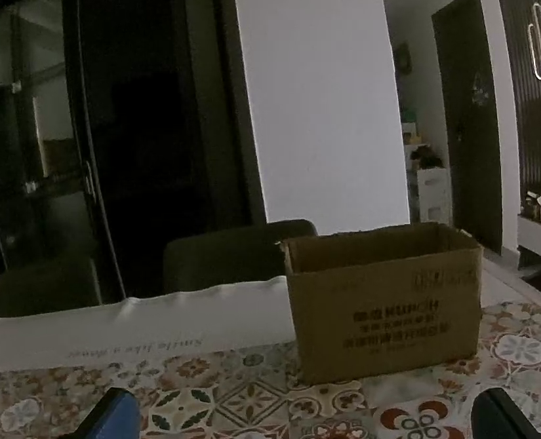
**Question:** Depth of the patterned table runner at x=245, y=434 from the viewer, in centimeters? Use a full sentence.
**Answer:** The patterned table runner at x=245, y=434 sits 39.2 cm from the camera.

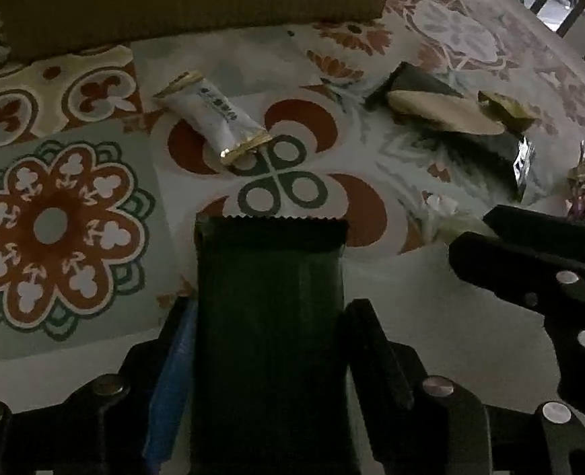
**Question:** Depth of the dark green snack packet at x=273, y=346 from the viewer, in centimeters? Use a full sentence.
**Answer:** The dark green snack packet at x=273, y=346 sits 11.6 cm from the camera.

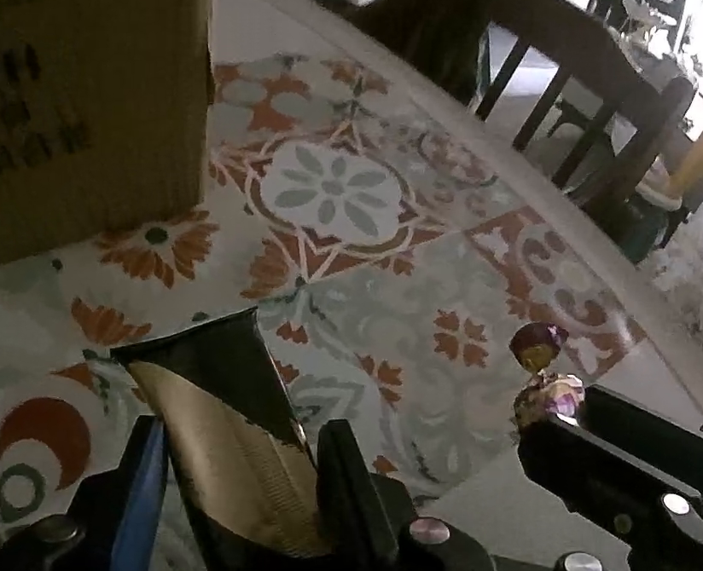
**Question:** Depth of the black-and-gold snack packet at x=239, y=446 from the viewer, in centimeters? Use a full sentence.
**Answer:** The black-and-gold snack packet at x=239, y=446 sits 11.4 cm from the camera.

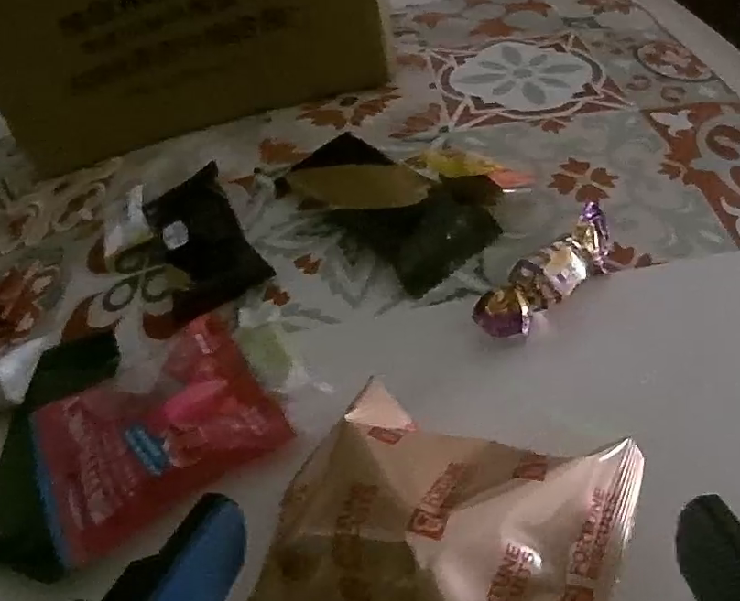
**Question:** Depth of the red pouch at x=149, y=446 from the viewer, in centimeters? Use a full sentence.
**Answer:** The red pouch at x=149, y=446 sits 14.2 cm from the camera.

